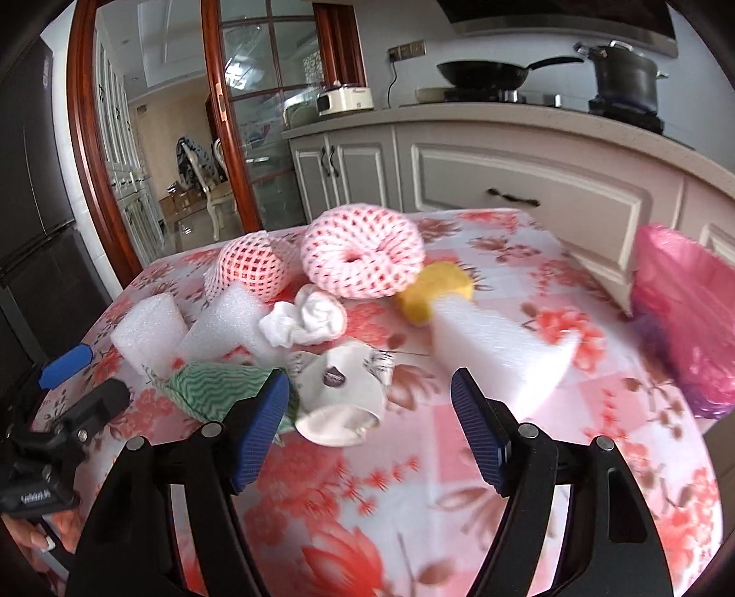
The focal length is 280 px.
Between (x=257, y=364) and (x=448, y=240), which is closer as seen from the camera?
(x=257, y=364)

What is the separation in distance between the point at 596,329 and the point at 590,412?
0.324 feet

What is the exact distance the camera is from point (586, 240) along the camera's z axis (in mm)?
448

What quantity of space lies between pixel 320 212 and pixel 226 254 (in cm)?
113.2

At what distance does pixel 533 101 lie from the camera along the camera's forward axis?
0.748 metres

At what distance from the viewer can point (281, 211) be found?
1.592 meters

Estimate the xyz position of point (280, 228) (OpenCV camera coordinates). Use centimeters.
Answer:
(-54.1, -45.8, 162.4)

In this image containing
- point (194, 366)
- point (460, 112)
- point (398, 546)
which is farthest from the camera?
point (460, 112)

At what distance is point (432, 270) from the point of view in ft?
0.836

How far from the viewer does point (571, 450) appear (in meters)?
0.064

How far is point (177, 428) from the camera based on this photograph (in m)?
0.180

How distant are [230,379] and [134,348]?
0.131m

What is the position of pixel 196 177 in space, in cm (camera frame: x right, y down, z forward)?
(-165.3, -119.7, 214.6)

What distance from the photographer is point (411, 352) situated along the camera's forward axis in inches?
8.77

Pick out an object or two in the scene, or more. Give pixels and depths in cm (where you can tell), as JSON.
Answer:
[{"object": "long white foam wedge", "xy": [496, 345], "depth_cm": 15.0}, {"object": "crushed paper cup", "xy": [345, 395], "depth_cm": 14.2}, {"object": "pink plastic bag", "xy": [685, 317]}]

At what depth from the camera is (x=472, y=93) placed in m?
0.646

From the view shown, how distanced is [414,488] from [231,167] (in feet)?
4.995

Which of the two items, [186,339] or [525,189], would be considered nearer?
[186,339]
